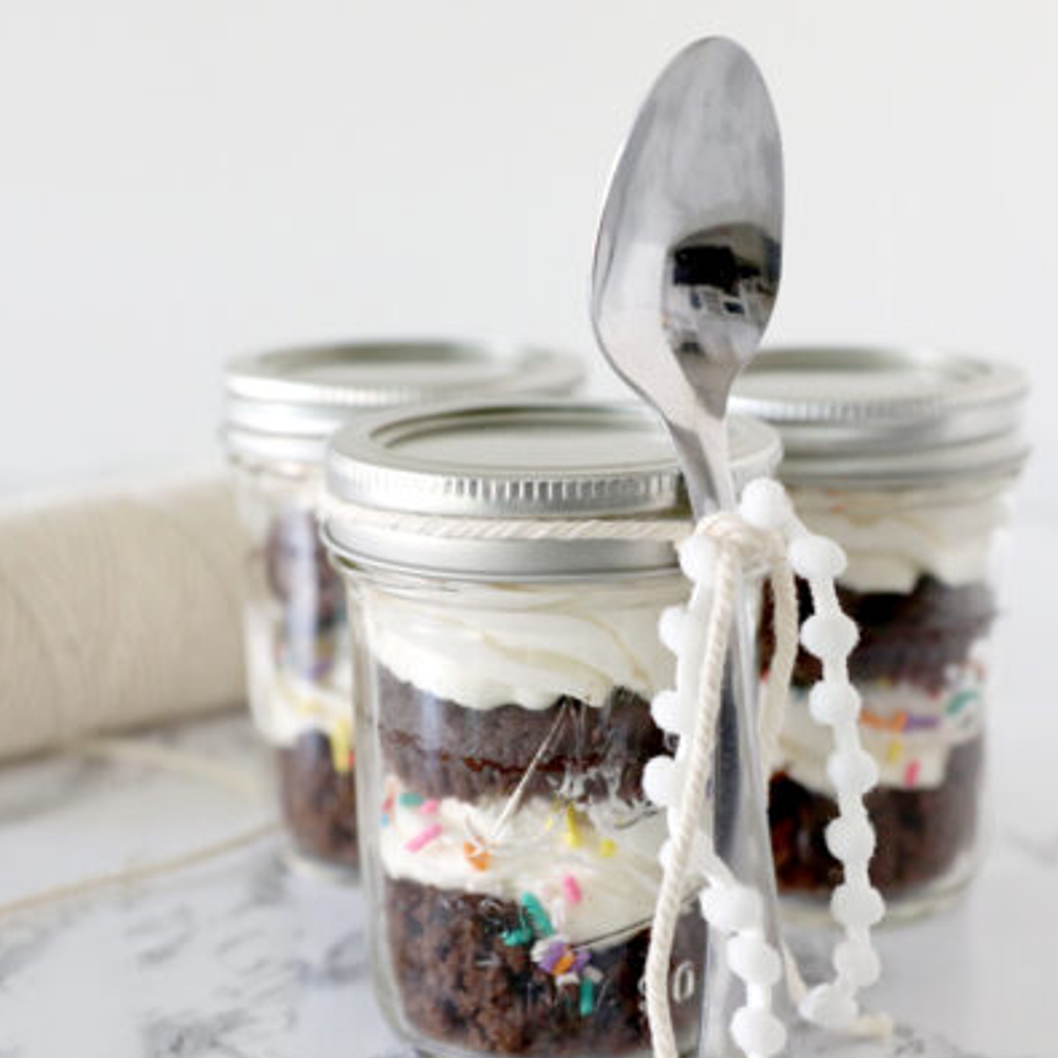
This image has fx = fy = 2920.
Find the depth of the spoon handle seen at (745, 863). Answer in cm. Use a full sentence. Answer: The camera sees the spoon handle seen at (745, 863) at a depth of 44.4 cm.
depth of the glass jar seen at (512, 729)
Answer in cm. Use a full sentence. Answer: Seen from the camera, the glass jar seen at (512, 729) lies at a depth of 45.3 cm.
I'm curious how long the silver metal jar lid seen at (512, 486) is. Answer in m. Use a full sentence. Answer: The length of the silver metal jar lid seen at (512, 486) is about 0.068 m.
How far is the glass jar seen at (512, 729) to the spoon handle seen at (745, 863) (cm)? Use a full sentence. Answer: From the glass jar seen at (512, 729) to the spoon handle seen at (745, 863) it is 4.1 cm.
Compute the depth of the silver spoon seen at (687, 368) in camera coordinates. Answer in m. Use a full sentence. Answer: The z-distance from the camera to the silver spoon seen at (687, 368) is 0.440 m.
